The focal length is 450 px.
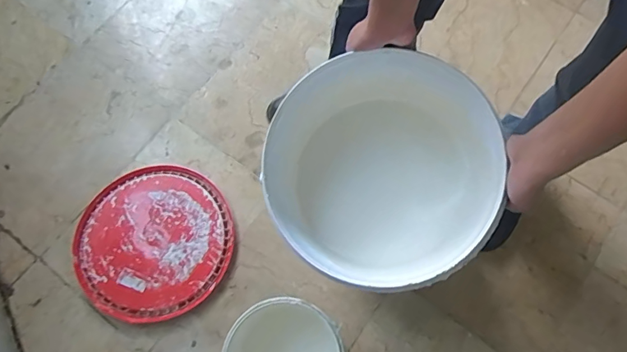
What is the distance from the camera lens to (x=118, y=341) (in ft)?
2.76

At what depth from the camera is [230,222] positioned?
0.92 meters

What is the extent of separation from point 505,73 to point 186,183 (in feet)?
2.55

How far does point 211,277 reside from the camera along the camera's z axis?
2.881 feet

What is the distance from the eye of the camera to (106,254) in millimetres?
873

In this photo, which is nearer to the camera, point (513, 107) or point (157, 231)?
point (157, 231)

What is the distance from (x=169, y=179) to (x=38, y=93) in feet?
1.25

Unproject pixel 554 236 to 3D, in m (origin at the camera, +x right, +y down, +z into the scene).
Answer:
(0.504, 0.126, 0.939)

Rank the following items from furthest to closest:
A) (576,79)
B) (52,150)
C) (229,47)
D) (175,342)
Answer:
(229,47) → (52,150) → (175,342) → (576,79)

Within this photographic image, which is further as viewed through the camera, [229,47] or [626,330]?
[229,47]

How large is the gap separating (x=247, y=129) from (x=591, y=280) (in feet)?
2.55

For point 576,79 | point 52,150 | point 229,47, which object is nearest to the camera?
point 576,79

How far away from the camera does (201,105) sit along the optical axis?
3.341 feet

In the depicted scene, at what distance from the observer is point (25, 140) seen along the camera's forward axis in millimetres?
961

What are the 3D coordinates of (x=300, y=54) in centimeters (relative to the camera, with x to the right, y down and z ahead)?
(-3.1, -28.7, 105.7)

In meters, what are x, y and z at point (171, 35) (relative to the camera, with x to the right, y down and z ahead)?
(-0.341, -0.337, 1.077)

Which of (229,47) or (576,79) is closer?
(576,79)

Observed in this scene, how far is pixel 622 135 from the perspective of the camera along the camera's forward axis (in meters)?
0.39

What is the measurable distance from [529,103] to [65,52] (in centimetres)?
108.5

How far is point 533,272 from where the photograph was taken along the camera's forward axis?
2.974 feet

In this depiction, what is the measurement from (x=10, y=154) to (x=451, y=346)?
3.216ft

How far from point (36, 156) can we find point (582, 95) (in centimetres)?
99.8

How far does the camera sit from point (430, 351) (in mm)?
848
